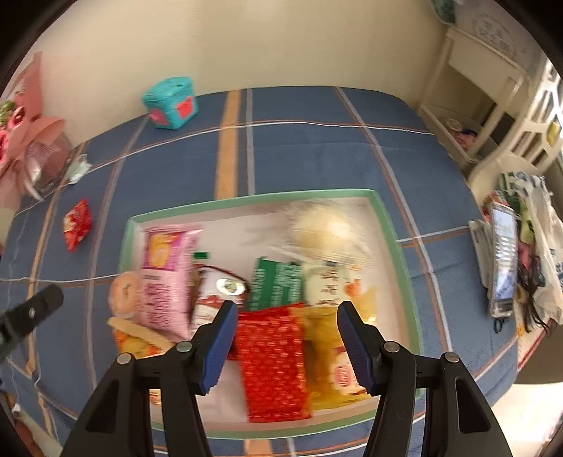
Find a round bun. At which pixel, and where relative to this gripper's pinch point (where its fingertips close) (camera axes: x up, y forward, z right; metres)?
(327, 229), offset (0.051, 0.040, 0.033)

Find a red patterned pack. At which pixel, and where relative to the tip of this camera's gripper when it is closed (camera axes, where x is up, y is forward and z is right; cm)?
(273,362), offset (-5.6, 2.7, -1.1)

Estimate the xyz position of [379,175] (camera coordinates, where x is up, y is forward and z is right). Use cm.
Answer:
(10.2, 27.4, 13.4)

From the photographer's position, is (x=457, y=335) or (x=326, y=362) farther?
(x=457, y=335)

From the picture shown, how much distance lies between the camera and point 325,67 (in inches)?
13.63

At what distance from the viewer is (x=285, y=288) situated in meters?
0.182

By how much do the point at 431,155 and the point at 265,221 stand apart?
1.102 feet

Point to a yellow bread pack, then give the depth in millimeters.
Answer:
(334, 362), 133 millimeters

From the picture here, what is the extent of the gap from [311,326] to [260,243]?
0.346ft

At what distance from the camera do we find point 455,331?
0.190 metres

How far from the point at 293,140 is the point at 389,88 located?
0.364 metres

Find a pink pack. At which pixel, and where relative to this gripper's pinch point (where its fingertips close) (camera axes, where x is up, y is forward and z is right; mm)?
(165, 278), offset (13, 20, -94)

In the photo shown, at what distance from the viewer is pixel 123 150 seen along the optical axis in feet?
0.977

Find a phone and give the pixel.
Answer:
[503, 257]

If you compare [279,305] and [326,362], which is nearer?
[326,362]

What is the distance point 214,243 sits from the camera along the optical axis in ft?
0.742

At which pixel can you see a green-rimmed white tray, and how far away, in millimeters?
(387, 218), 212 millimeters

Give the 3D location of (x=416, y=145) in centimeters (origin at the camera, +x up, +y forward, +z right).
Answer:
(18.9, 31.5, 24.2)

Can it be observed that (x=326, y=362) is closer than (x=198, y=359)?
No

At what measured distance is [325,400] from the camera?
5.58 inches

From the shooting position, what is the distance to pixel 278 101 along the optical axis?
1.137 ft

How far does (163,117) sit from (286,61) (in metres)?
0.275

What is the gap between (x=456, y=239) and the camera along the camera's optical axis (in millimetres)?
240
